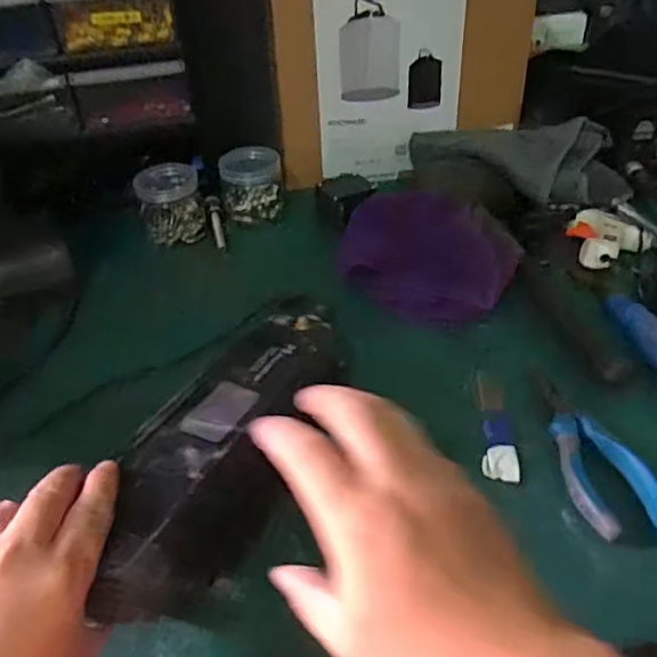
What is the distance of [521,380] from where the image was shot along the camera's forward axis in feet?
1.59

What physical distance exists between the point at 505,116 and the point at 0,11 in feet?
1.68

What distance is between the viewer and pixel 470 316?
528mm

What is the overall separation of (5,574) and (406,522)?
0.16 metres

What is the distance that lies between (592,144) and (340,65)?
0.27 metres

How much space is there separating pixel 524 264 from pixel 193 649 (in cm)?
41.7

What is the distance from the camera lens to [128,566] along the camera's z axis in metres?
0.29

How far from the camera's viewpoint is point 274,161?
65.8 centimetres

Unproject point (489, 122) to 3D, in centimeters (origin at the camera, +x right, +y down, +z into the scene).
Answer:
(17.8, -22.7, 71.3)

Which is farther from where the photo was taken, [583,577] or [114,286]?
[114,286]

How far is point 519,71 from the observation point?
27.33 inches

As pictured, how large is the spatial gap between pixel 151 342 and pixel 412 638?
1.351ft

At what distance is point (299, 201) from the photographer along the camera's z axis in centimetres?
70.7

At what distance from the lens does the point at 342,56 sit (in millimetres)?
654

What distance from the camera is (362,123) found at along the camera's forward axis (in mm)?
700

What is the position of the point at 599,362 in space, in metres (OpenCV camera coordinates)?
(0.204, 0.025, 0.486)

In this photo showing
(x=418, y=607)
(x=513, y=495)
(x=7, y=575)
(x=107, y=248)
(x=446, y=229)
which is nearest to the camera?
(x=418, y=607)

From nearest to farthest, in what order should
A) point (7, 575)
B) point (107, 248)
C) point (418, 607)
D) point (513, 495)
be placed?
1. point (418, 607)
2. point (7, 575)
3. point (513, 495)
4. point (107, 248)

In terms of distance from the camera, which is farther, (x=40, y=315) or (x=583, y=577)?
(x=40, y=315)

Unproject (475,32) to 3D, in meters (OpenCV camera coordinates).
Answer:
(0.149, -0.300, 0.655)

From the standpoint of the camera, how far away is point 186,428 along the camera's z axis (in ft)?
1.22

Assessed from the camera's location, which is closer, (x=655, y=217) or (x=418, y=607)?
(x=418, y=607)

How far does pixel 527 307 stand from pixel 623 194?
0.21 metres
